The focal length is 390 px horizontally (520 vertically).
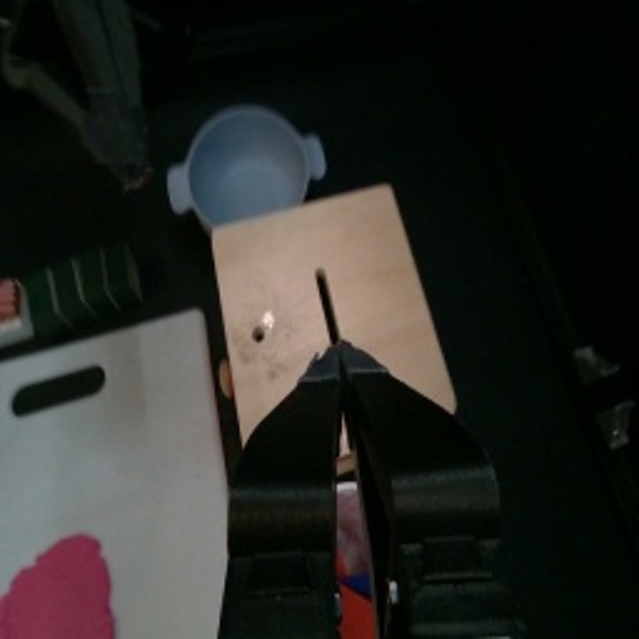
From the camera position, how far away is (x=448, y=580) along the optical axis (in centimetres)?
6.8

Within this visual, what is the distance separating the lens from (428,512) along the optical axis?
7.1cm

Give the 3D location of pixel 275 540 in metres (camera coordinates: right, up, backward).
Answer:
(-0.008, -0.030, -0.071)

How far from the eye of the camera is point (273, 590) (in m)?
0.068

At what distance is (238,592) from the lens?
68mm

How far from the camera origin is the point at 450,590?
2.65 inches

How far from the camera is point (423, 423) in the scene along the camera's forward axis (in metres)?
0.087

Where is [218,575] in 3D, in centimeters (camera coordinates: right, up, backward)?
(-8.3, -15.7, -31.9)

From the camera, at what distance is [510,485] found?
1.272 feet

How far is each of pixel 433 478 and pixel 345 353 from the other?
2.21 inches

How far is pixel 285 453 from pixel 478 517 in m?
0.038

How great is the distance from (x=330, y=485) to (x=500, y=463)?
0.377 m

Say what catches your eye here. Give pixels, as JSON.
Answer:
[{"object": "wooden box", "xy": [325, 290]}]

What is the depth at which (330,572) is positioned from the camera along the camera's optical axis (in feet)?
0.231

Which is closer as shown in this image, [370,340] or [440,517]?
[440,517]

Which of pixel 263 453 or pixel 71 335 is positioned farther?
pixel 71 335
